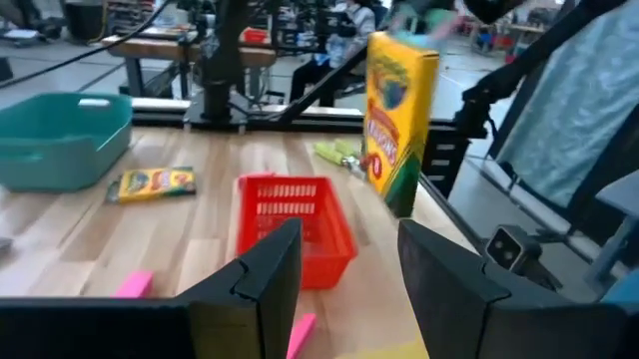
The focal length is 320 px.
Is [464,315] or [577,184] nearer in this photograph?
[464,315]

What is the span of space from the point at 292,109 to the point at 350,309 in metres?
0.52

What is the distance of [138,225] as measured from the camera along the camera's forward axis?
16.96 inches

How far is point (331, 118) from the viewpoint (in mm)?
829

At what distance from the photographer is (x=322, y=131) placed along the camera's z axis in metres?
0.80

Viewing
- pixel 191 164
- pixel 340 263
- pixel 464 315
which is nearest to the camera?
pixel 464 315

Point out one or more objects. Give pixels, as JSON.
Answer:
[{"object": "yellow-and-green crayon box", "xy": [400, 110]}]

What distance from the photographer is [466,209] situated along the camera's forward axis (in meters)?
2.54

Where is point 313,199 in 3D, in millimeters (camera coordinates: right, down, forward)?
(-13, 26, 462)

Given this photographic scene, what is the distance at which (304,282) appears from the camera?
1.105 feet

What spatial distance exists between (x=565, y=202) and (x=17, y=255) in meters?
3.08

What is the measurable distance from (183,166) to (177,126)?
0.19 metres

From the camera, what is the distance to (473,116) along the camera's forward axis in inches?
33.69

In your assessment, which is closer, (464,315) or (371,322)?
(464,315)

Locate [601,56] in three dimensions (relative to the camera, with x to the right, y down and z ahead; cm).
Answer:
(183.0, -82.2, 209.2)

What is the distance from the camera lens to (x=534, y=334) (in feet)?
0.15

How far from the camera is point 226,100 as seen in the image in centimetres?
69.4

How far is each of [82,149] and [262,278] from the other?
1.660ft
